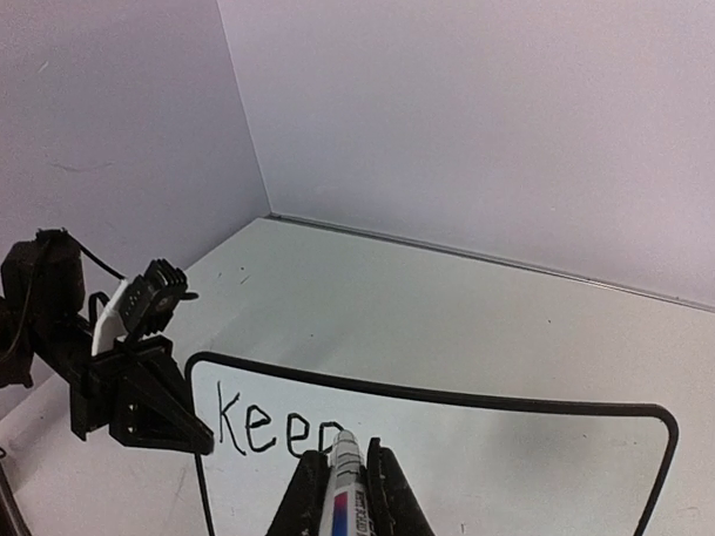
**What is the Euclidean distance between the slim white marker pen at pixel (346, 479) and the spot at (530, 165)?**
55.5 centimeters

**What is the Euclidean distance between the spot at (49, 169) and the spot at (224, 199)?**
37.8 centimeters

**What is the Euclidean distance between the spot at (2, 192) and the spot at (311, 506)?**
65.8 centimeters

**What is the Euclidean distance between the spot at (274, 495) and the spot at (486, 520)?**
13.4 centimeters

